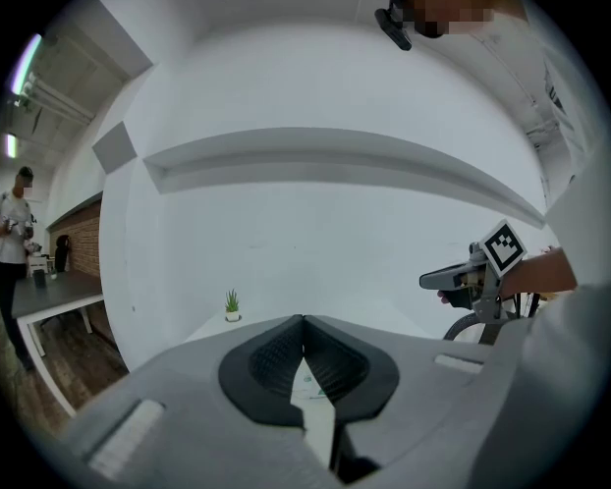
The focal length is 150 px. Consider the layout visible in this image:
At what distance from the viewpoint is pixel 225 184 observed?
0.629 metres

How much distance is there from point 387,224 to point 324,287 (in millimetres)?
417

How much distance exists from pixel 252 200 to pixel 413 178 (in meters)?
0.827

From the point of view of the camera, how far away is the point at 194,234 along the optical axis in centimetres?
62.6

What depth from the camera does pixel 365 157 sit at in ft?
2.114

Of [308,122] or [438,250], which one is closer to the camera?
[308,122]

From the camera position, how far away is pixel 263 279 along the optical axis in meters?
0.635

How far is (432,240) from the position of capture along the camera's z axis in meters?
0.658

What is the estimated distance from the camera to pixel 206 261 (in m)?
0.628

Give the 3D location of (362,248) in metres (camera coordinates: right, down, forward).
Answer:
(0.260, 0.020, 0.646)

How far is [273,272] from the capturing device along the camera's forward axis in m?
0.636

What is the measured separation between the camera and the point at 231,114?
45.8cm

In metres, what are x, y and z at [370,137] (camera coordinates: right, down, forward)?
(0.271, -0.440, 0.507)

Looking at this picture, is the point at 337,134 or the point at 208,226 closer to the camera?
the point at 337,134

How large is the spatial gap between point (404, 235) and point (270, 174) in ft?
2.302

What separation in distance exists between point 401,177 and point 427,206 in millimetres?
218

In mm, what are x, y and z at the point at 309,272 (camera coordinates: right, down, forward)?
(19, 123, 640)

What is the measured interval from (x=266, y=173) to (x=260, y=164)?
5.7cm

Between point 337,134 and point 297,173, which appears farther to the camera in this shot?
point 297,173

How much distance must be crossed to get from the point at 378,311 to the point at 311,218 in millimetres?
520

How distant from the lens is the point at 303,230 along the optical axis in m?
0.638
